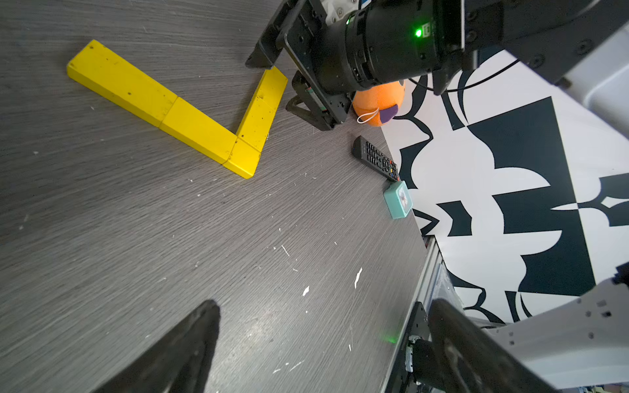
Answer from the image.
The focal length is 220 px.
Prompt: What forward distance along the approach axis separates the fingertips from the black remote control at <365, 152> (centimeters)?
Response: Estimated 33.7 centimeters.

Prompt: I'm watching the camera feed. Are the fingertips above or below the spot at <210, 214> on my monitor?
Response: In the picture, the fingertips are below the spot at <210, 214>.

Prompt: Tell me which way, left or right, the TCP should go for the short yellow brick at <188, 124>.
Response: For the short yellow brick at <188, 124>, it's left.

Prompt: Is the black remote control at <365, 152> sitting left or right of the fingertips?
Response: The answer is right.

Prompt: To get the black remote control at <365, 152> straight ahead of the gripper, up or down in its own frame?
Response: You'd move down.

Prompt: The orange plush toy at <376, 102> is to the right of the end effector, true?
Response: yes

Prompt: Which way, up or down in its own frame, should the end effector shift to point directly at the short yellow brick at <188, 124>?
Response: Move up.

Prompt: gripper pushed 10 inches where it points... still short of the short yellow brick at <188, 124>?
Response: no

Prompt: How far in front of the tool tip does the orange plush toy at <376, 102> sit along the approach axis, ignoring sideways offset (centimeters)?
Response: 33.5 centimeters or so.

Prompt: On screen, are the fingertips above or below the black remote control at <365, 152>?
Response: In the picture, the fingertips are below the black remote control at <365, 152>.

